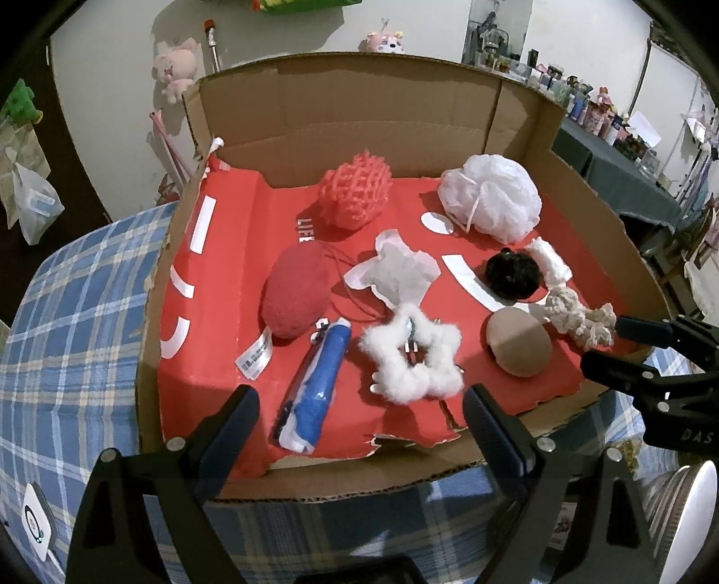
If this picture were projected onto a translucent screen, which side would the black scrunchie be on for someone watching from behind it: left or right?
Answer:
left
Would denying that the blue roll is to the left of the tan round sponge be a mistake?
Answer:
yes
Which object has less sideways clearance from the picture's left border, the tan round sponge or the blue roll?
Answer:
the blue roll
